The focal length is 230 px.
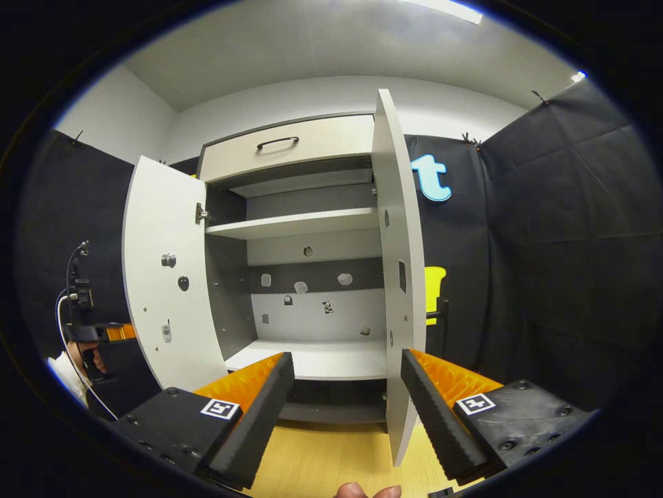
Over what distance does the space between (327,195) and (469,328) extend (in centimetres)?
92.3

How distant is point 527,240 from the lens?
61.6 centimetres

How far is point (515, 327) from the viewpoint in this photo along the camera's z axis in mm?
626

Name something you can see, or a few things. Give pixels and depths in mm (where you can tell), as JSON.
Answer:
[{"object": "drawer", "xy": [286, 148], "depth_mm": 487}, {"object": "shoe cabinet", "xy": [294, 225]}, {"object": "wooden tabletop", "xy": [314, 463]}]

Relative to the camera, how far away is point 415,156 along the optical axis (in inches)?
36.42

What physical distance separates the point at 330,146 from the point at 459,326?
979mm

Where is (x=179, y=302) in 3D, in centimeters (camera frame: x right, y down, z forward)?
(-34.3, 13.2, 40.0)

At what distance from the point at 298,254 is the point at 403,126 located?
935 millimetres

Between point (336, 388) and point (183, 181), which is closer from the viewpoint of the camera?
point (183, 181)

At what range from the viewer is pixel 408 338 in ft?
0.76

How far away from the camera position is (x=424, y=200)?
2.949ft

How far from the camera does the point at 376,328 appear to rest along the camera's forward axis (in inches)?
28.74

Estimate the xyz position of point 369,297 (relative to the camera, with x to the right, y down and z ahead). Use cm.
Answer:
(13.1, 18.8, 73.9)

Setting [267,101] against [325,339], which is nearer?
[325,339]

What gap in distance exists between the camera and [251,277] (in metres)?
0.78

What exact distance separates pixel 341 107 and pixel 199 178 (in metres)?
1.00

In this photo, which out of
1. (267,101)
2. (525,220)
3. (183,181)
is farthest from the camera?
(267,101)

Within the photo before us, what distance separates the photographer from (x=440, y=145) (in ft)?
3.04
